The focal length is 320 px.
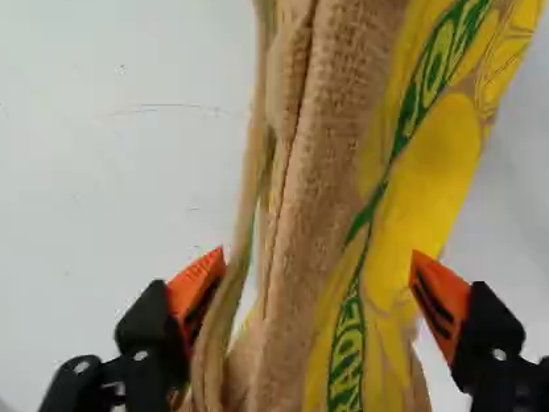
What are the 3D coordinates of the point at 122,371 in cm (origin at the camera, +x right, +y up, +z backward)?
(-5.4, -6.0, -12.2)

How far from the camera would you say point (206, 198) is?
40.9cm

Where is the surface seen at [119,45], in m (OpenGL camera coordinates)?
(-0.169, 0.178, -0.373)

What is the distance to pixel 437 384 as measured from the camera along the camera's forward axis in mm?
414

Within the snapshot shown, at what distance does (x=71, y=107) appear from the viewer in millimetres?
415

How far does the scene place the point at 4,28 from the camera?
15.91 inches

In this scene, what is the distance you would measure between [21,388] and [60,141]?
521 millimetres

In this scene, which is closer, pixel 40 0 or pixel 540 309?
pixel 540 309

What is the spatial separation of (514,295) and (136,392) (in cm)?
41.2

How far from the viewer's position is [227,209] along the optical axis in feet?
1.330

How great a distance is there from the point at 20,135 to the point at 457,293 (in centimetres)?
53.2

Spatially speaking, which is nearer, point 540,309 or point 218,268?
point 218,268

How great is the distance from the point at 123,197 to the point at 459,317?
42.2 centimetres

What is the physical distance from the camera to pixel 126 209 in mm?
445

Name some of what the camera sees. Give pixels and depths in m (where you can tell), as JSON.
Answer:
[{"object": "floor", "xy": [81, 139], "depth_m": 0.427}, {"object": "handle", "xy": [248, 204]}, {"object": "bag", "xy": [412, 114]}]

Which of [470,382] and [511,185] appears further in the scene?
[511,185]

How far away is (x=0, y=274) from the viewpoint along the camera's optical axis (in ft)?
1.813

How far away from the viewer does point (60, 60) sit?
0.398m
